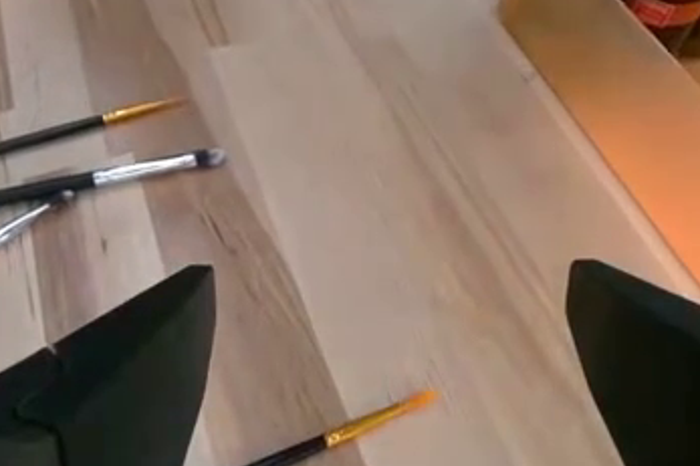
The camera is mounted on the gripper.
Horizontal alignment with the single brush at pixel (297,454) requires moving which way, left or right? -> left
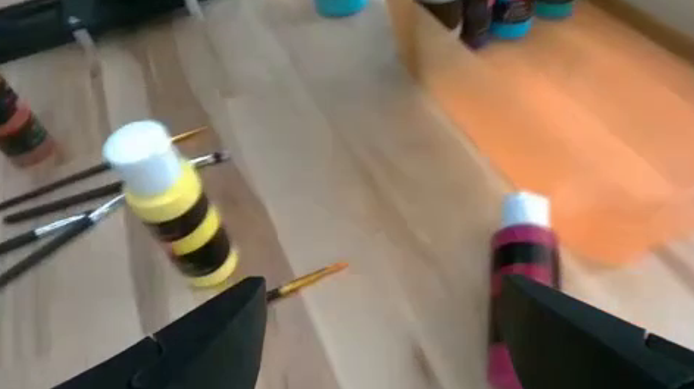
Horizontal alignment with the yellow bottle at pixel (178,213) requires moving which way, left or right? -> left
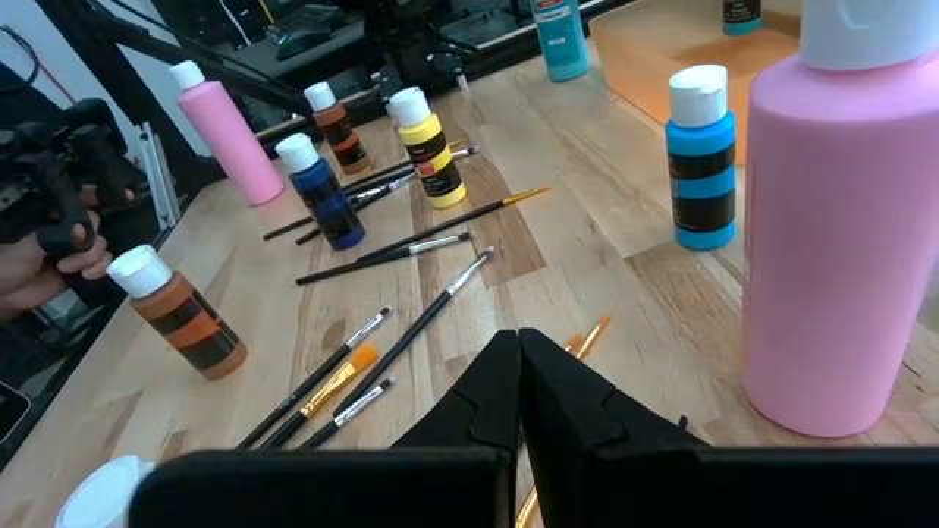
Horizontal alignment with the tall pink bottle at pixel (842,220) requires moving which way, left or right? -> right
